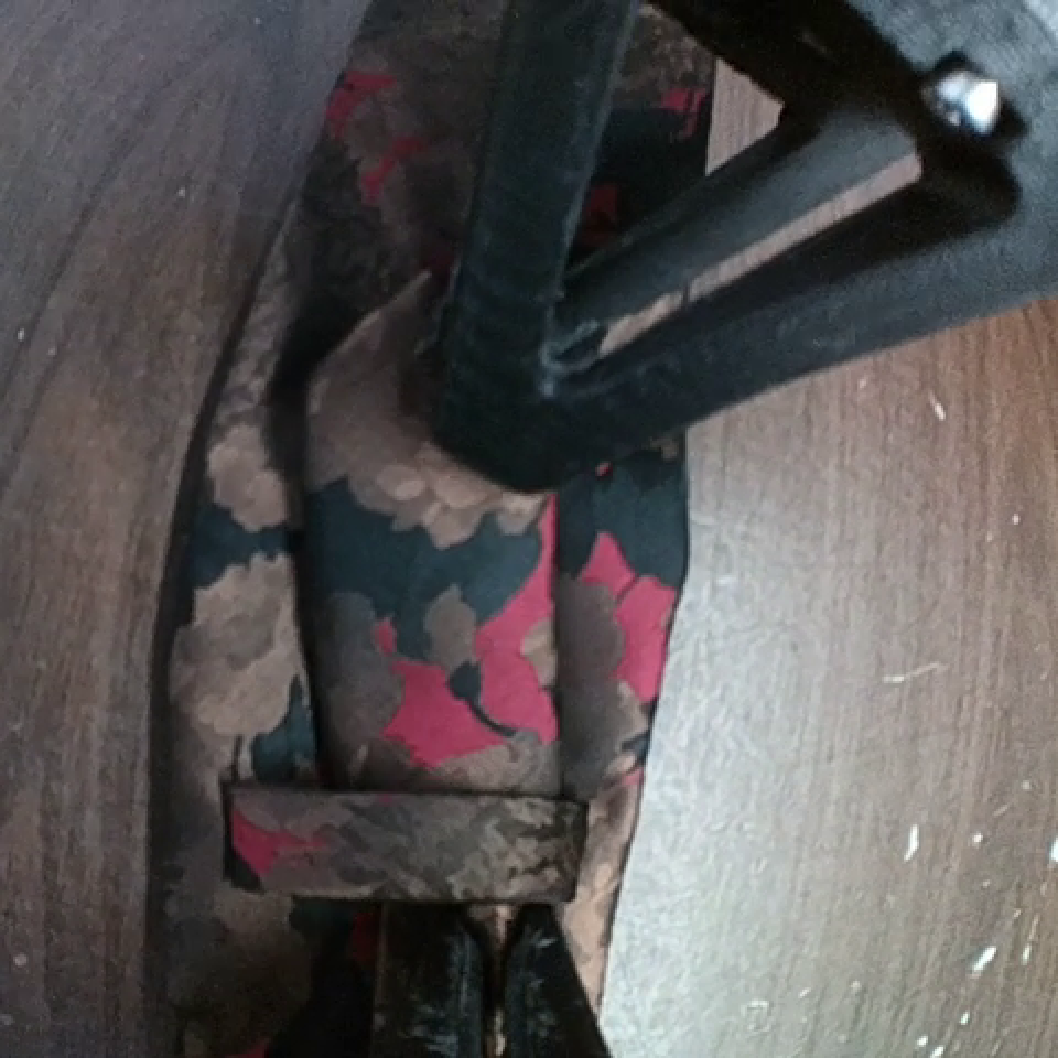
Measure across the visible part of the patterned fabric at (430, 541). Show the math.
Actual span ≈ 6.8 cm
Endpoints: (199, 512), (682, 573)
Span in the image = √((682 - 199)² + (573 - 512)²) = 487 px
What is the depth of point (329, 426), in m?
0.093
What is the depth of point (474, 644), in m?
0.092
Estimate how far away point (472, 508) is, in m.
0.093
